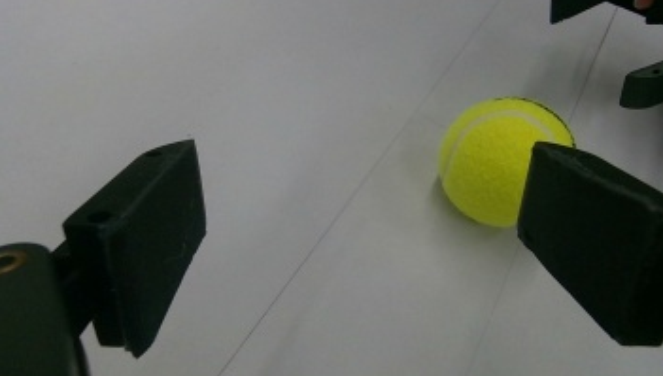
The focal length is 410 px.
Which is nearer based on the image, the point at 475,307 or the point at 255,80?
the point at 475,307

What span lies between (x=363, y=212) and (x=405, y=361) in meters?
0.079

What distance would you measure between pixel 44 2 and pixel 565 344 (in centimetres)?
38.2

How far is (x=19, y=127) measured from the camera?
0.736ft

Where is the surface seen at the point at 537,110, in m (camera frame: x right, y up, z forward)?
(0.098, 0.037, 0.195)

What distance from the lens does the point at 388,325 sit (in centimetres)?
19.3

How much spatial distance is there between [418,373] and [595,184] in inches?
5.33

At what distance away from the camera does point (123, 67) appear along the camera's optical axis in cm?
25.9

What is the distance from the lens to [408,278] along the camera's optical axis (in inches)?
8.18

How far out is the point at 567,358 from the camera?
0.645ft

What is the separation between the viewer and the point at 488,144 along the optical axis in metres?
0.190

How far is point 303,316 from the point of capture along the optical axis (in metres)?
0.189

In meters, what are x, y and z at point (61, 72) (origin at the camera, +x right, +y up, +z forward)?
(-0.163, 0.069, 0.250)

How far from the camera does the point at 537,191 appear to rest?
3.72 inches

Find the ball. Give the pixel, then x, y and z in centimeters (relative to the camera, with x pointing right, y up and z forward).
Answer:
[499, 161], at (7.7, 1.2, 18.7)

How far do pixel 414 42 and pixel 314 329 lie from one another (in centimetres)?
23.1
